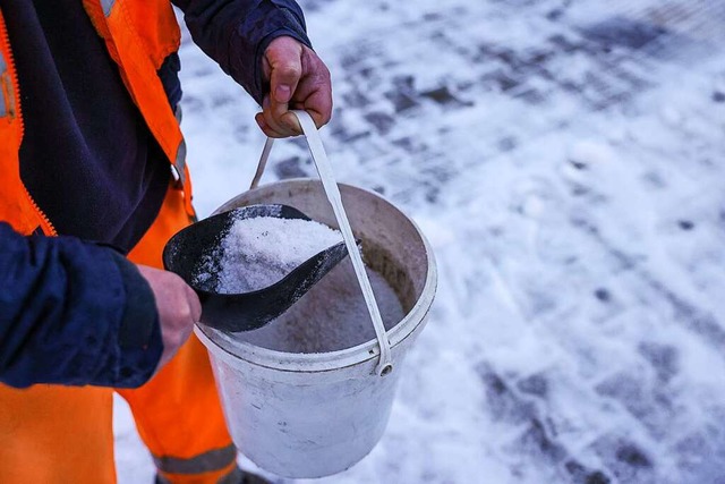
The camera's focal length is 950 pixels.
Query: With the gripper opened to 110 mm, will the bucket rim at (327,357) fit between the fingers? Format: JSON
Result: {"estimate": false}
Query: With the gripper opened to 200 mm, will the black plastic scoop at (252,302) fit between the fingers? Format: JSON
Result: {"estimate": true}
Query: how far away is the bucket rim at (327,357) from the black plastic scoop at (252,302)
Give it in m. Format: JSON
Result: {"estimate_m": 0.099}
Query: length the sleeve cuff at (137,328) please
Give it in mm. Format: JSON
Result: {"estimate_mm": 109}
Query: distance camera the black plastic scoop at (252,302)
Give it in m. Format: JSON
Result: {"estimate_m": 0.961}
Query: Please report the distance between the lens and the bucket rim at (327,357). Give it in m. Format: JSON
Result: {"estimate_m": 0.983}
